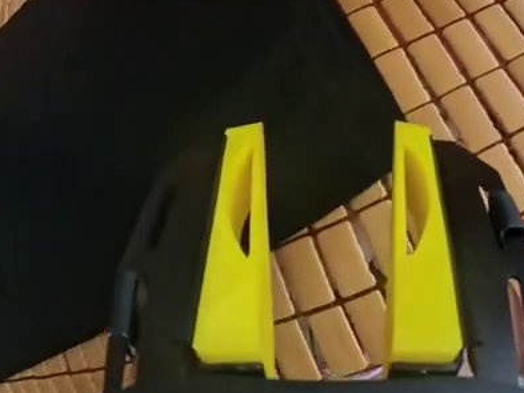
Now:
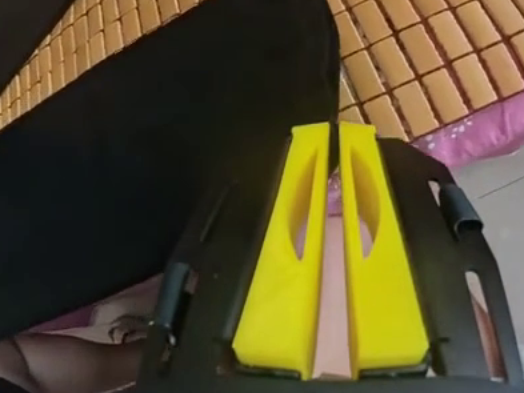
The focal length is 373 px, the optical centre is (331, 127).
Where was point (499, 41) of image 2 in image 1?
out of view
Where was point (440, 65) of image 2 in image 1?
out of view
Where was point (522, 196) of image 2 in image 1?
out of view
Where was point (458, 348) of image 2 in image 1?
on the gripper
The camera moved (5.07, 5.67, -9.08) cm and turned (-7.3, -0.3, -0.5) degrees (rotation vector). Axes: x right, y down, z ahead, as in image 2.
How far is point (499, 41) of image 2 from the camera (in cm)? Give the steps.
Match in image 1: out of view, so can't triangulate
Depth ≈ 27.3 cm
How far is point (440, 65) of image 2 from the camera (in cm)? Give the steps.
Match in image 1: out of view, so can't triangulate
Depth ≈ 27.8 cm
